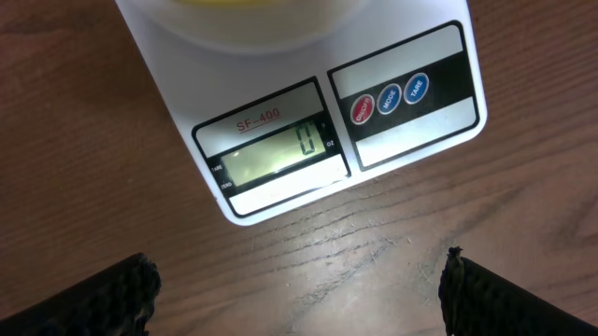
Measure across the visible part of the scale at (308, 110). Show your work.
Actual span ≈ 16.2 cm
Opposite edges: (170, 112), (486, 112)
Span in pixels = 486 - 170 = 316 px
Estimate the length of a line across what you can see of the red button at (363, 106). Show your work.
Actual span ≈ 1.4 cm
Opposite edges: (363, 95), (363, 123)
Span in pixels = 123 - 95 = 28 px
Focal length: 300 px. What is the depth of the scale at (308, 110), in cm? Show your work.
Depth = focal length × actual span / span in pixels = 300 × 16.2 / 316 = 15.4 cm
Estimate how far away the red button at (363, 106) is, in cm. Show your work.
Depth = focal length × actual span / span in pixels = 300 × 1.4 / 28 = 15.0 cm
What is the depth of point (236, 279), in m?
0.194
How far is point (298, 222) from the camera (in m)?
0.186
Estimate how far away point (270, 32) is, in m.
0.134
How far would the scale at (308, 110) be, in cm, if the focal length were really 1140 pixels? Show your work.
Depth = focal length × actual span / span in pixels = 1140 × 16.2 / 316 = 58.4 cm
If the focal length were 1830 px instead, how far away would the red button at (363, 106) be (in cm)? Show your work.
Depth = focal length × actual span / span in pixels = 1830 × 1.4 / 28 = 91.5 cm
